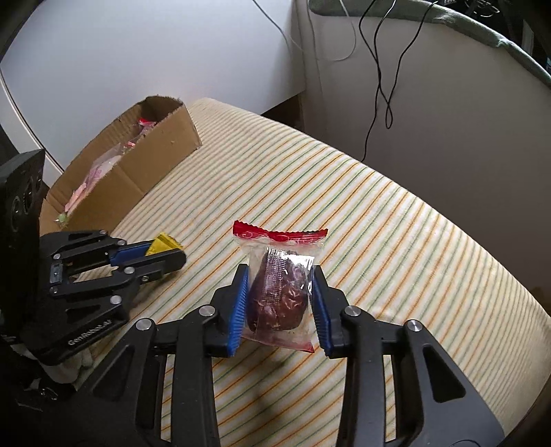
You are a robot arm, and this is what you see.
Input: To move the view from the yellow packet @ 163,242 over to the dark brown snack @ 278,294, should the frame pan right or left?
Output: right
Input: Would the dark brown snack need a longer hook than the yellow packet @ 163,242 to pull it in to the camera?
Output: no
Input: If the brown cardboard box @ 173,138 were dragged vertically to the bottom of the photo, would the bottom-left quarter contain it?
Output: yes
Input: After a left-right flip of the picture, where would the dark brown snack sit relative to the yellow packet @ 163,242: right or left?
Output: left
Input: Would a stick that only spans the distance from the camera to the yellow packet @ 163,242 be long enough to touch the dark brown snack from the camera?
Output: yes
